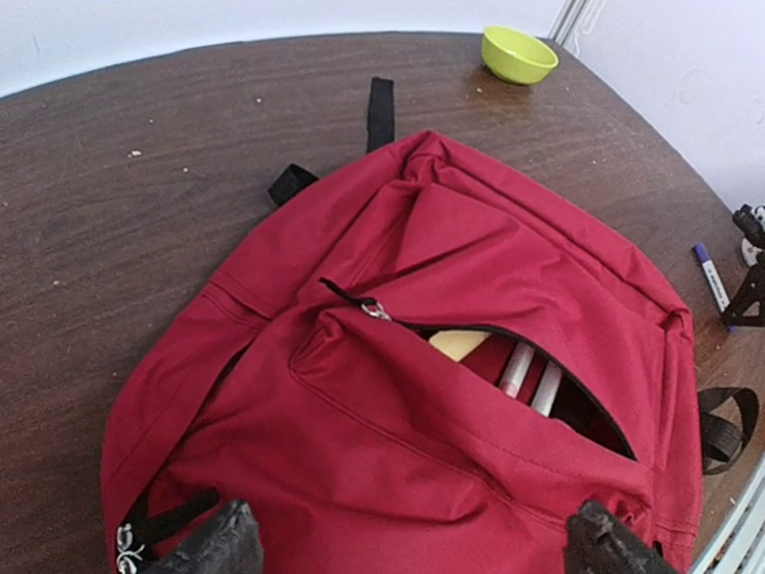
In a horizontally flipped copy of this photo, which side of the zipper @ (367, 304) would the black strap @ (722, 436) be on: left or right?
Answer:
left
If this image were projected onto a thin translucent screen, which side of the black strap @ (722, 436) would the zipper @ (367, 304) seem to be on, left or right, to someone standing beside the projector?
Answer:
left
